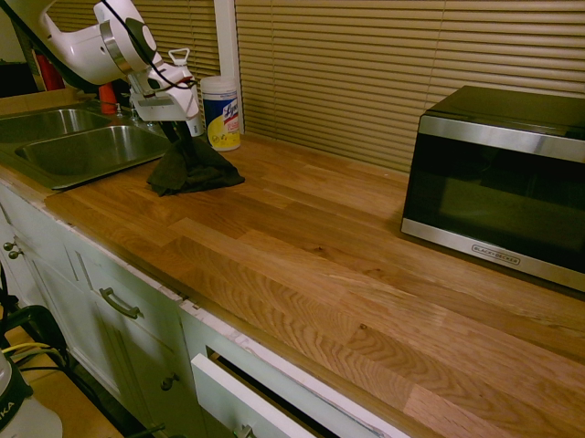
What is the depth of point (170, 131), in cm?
88.6
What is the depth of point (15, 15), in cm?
52.0
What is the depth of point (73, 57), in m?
0.642
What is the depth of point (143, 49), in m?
0.670
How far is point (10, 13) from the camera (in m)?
0.516
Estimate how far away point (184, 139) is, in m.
0.869
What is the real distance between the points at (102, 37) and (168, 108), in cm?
19.0
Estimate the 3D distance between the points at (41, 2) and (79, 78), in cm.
18.0
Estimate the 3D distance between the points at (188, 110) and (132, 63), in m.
0.143
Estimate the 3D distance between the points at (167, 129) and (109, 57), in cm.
23.6
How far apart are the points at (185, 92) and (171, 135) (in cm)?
14.7
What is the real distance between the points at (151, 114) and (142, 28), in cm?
23.3
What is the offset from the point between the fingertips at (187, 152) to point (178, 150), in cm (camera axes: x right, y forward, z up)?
-2.2, -0.5, 0.6
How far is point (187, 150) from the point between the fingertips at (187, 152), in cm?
3.0
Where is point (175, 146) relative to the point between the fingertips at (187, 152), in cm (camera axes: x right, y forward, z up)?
-2.8, -0.8, 1.5
